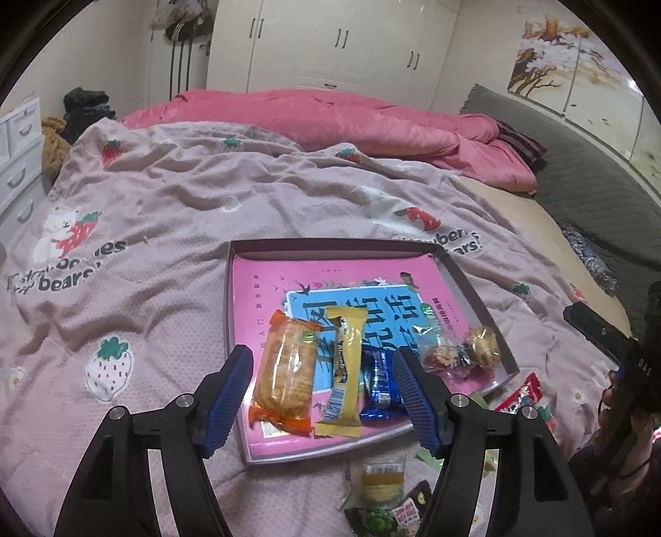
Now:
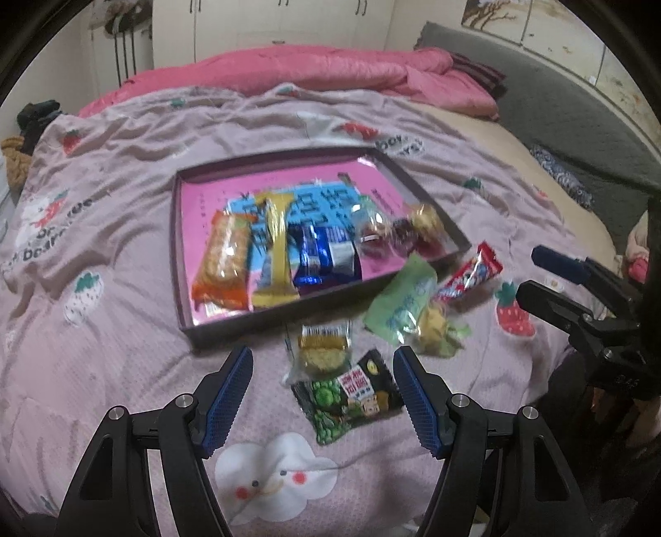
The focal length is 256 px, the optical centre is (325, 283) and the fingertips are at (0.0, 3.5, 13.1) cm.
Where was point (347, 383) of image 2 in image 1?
[399, 514]
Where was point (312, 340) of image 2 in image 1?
[375, 478]
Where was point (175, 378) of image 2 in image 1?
[227, 495]
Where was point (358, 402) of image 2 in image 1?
[405, 527]
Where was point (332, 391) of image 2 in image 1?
[386, 520]
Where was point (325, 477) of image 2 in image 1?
out of view
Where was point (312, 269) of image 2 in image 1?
[381, 404]
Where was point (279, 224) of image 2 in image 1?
[354, 353]
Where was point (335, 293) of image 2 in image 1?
[400, 432]
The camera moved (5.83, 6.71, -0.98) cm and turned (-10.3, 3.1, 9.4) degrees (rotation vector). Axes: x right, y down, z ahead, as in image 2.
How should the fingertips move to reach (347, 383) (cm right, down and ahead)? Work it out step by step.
In image 1: (399, 514)
Lens distortion: too large to triangulate
Estimated depth ≈ 16.7 cm
Right of the camera ≈ 1.5 cm
Down from the camera ≈ 6.9 cm
Offset = (right, down, depth) - fingertips = (1.5, 6.9, 16.7) - (0.0, 3.5, 13.1) = (1.5, 3.4, 3.6) cm
Between the fingers? no
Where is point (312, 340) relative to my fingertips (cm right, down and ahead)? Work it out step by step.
In image 1: (375, 478)
Lens distortion: too large to triangulate
Estimated depth ≈ 18.1 cm
Right of the camera = (x - centre x) * depth / focal length = (312 - 325) * 18.1 / 256 = -0.9 cm
Down from the camera = (y - centre y) * depth / focal length = (340 - 283) * 18.1 / 256 = 4.0 cm
Offset = (right, down, depth) - fingertips = (-0.9, 4.0, 18.1) - (0.0, 3.5, 13.1) = (-0.9, 0.5, 5.0) cm
Between the fingers? no
